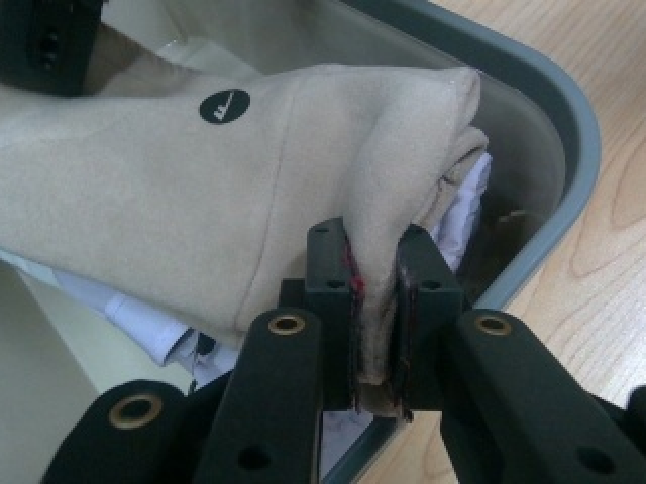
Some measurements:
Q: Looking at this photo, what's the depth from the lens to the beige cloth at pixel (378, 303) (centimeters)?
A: Approx. 9.0 cm.
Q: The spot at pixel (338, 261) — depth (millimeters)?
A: Approx. 88 mm.
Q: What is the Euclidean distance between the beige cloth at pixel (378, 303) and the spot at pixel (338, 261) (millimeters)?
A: Approx. 12 mm.
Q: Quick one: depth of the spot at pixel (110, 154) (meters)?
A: Approx. 0.121 m.
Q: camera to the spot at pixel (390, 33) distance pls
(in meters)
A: Approx. 0.144 m.
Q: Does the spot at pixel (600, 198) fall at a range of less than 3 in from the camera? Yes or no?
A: No.
